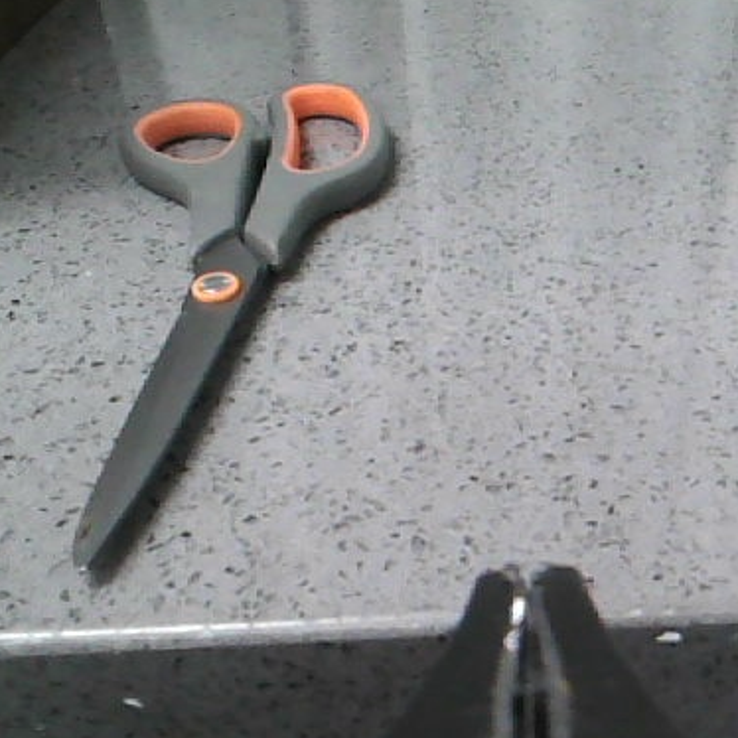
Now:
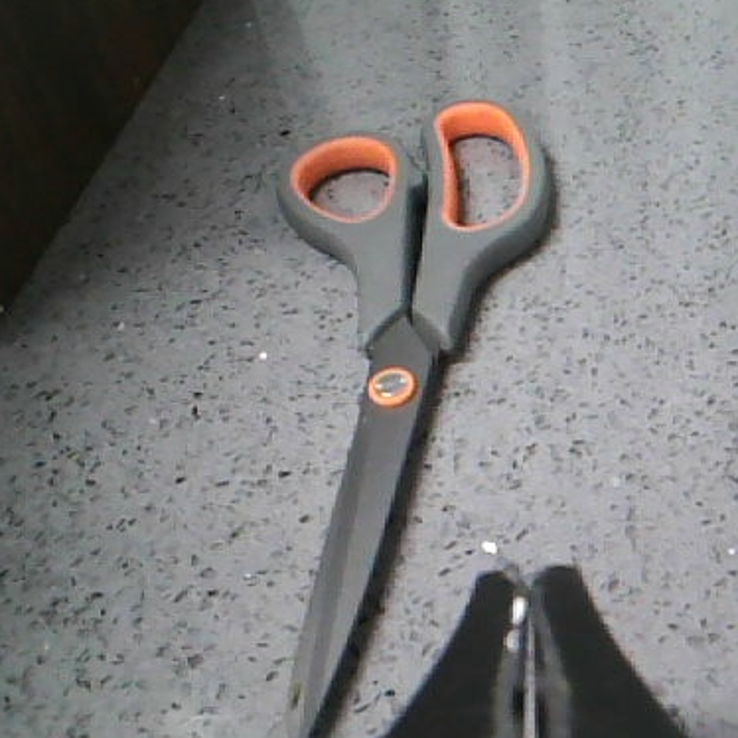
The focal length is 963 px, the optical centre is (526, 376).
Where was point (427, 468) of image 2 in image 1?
[246, 360]
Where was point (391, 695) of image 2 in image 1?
[186, 536]
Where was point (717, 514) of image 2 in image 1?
[522, 395]
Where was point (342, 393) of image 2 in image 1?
[166, 303]
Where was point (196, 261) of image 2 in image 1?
[30, 199]
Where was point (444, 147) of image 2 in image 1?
[291, 115]
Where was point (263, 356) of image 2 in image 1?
[88, 273]
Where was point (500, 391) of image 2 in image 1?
[326, 304]
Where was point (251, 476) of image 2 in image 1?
[62, 365]
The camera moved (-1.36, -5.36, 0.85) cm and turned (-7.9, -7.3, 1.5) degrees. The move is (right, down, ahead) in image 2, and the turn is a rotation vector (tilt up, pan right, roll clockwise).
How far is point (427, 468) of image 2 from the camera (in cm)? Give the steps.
In image 1: (246, 360)
Lens distortion: small
Corrected for the turn = (246, 360) rotated by (7.9, 7.3, -1.5) degrees = (371, 234)
Shift in y = 234 − 468 = -234 px
Pixels from centre = 234 − 376 = -142 px
Depth = (focal length × move down − pixels from centre × move ahead) ÷ shift = (963 × (-5.36) − (-142) × 0.85) ÷ (-234) = (-5161.68 − (-120.7)) ÷ (-234) = -5040.98 ÷ (-234) = 21.5 cm
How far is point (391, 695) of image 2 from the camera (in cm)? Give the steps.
In image 1: (186, 536)
Lens distortion: small
Corrected for the turn = (186, 536) rotated by (7.9, 7.3, -1.5) degrees = (325, 405)
Shift in y = 405 − 695 = -290 px
Pixels from centre = 405 − 376 = 29 px
Depth = (focal length × move down − pixels from centre × move ahead) ÷ shift = (963 × (-5.36) − 29 × 0.85) ÷ (-290) = (-5161.68 − 24.65) ÷ (-290) = -5186.33 ÷ (-290) = 17.9 cm
